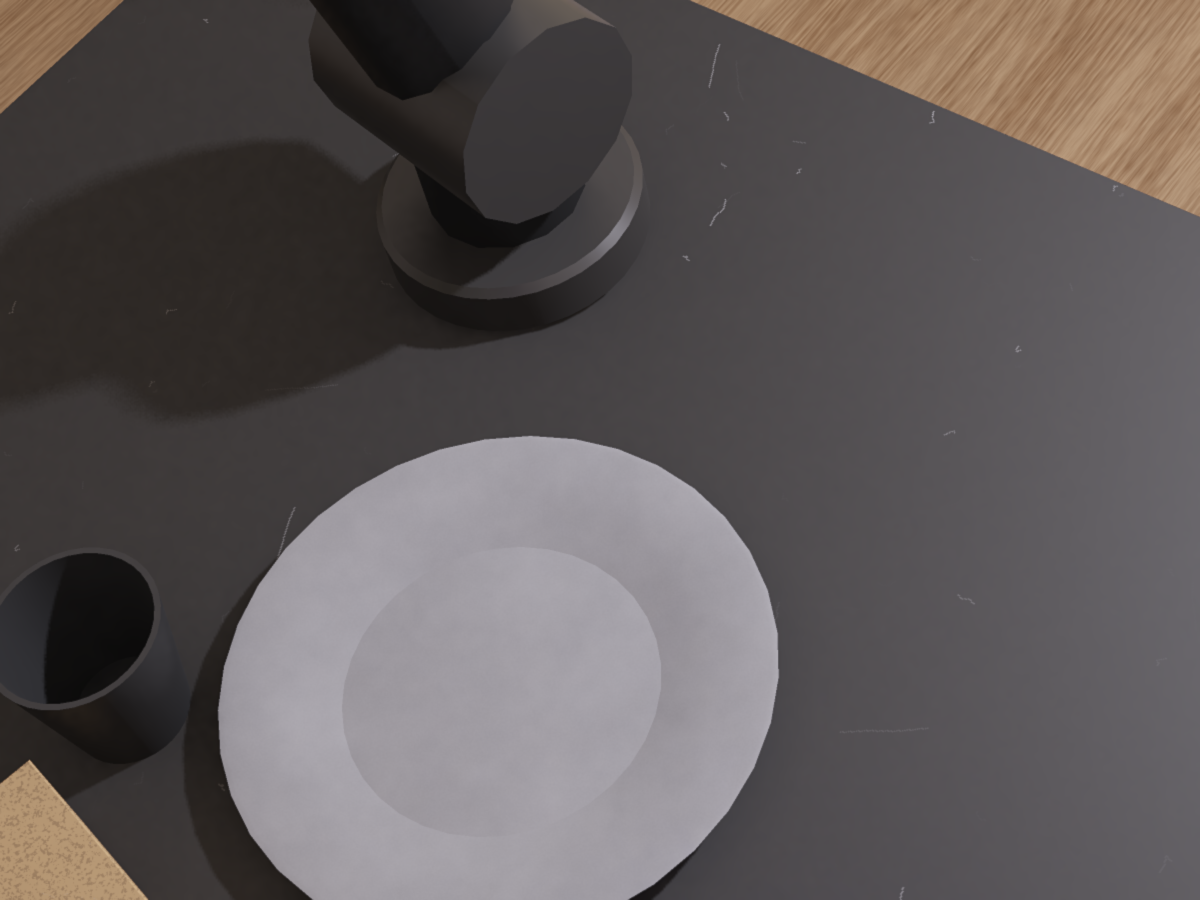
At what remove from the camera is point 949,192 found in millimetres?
1135

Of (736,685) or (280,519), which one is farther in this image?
(280,519)

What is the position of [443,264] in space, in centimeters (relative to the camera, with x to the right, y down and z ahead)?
(-8.1, -9.6, 112.0)

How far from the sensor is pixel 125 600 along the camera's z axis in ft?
3.345

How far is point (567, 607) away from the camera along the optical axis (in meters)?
1.027

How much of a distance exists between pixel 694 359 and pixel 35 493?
349 millimetres

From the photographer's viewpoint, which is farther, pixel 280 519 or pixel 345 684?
pixel 280 519

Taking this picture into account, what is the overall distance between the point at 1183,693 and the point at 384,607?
374 mm

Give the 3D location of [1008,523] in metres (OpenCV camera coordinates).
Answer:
(0.192, 0.035, 1.017)

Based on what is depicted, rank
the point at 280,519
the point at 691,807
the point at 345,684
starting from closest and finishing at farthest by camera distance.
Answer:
the point at 691,807 < the point at 345,684 < the point at 280,519

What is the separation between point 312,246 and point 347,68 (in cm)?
16.1

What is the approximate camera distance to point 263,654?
102.8cm

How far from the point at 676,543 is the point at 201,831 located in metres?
0.258

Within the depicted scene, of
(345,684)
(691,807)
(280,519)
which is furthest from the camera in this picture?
(280,519)

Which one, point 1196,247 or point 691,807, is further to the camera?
point 1196,247

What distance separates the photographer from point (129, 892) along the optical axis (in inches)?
36.00

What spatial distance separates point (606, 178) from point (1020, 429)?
256mm

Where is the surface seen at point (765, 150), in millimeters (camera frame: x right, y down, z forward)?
(90, -162, 1173)

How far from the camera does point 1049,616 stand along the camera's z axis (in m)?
0.986

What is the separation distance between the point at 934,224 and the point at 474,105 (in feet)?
0.879

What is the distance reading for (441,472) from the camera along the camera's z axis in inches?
42.09

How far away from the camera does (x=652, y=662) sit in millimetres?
1002

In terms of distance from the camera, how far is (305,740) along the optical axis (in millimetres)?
1004
